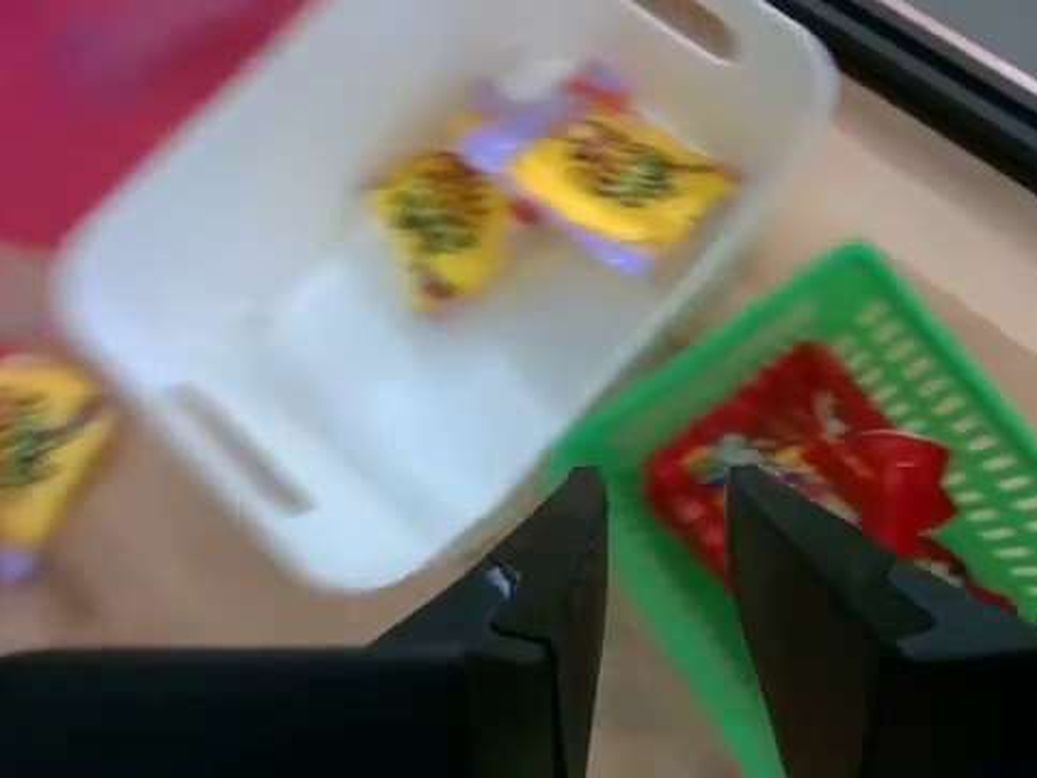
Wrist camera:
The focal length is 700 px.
**Question:** Teleop here, how wide is the yellow Sour Patch packet at (439, 206) so I can set the jaws? Roughly is fine.
**Answer:** Approx. 4cm.

**Question:** Pick the nearer of the yellow Sour Patch packet at (439, 206) and the green basket at (1031, 532).
**Answer:** The green basket.

**Question:** If I'm looking through this camera, how far away is the white bin at (364, 418)? Roughly is fine.
**Answer:** Approx. 26cm.

